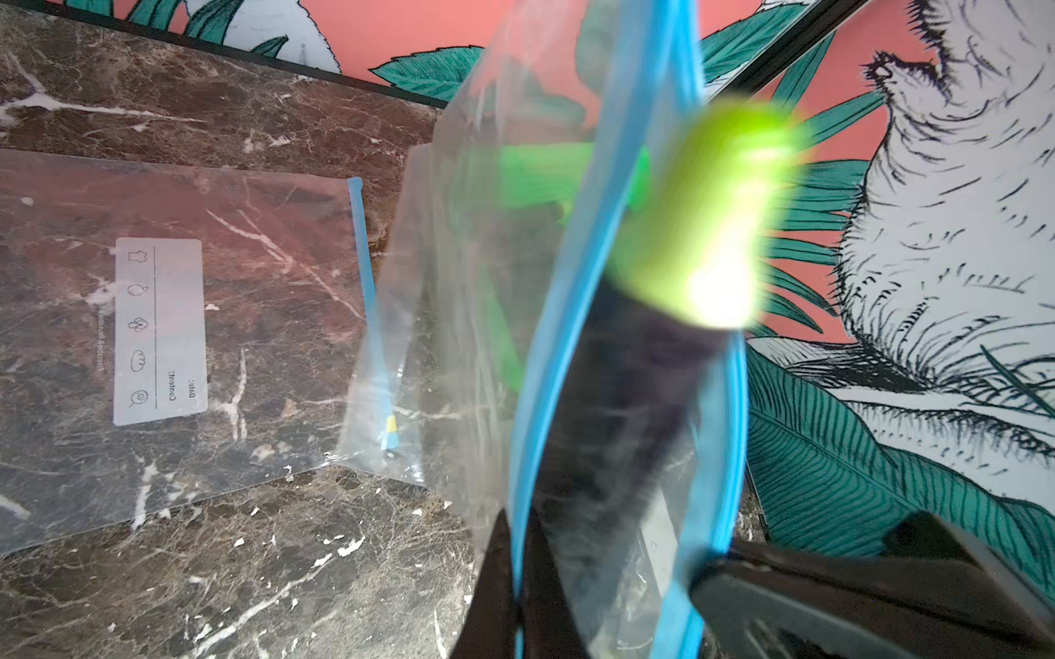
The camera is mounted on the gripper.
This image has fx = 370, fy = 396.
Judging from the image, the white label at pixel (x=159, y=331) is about 13.9 cm long.
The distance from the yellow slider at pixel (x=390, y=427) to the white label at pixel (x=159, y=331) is 19.2 cm.
